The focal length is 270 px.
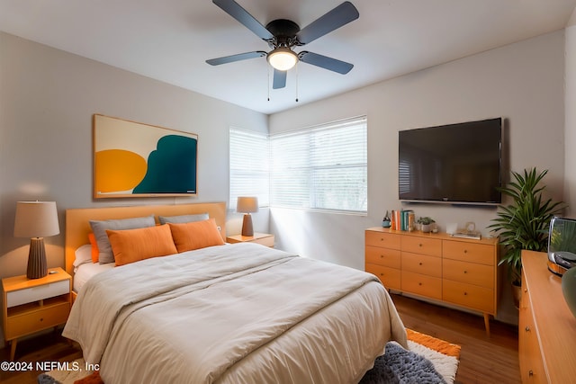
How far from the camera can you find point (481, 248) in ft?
7.94

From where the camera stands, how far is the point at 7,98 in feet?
7.65

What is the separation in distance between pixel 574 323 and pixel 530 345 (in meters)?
0.49

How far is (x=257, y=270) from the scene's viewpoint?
220 cm

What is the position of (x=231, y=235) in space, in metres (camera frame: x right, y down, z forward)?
(-0.88, 0.67, 4.20)

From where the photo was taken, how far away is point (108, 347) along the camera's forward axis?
1511mm

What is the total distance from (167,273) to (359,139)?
9.33 feet

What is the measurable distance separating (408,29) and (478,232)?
2061mm

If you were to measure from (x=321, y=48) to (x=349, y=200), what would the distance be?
202 cm

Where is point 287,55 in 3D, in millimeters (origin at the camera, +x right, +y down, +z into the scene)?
(-3, -1030, 2025)

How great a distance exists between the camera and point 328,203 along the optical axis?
13.3ft

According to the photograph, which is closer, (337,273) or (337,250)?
(337,273)

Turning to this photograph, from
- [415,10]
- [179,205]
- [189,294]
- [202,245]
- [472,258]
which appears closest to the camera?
[189,294]

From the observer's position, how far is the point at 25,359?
2.12 metres

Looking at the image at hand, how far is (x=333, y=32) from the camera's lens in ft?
7.61

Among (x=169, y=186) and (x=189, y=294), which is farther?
(x=169, y=186)

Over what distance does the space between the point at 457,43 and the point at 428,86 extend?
570 mm

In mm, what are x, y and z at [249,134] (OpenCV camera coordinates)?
(-642, -966, 4512)

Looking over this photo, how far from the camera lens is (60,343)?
7.64ft

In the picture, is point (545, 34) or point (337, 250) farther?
point (337, 250)

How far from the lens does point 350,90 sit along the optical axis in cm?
369

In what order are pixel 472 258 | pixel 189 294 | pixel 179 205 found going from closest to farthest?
1. pixel 189 294
2. pixel 472 258
3. pixel 179 205

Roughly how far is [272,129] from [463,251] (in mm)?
3394
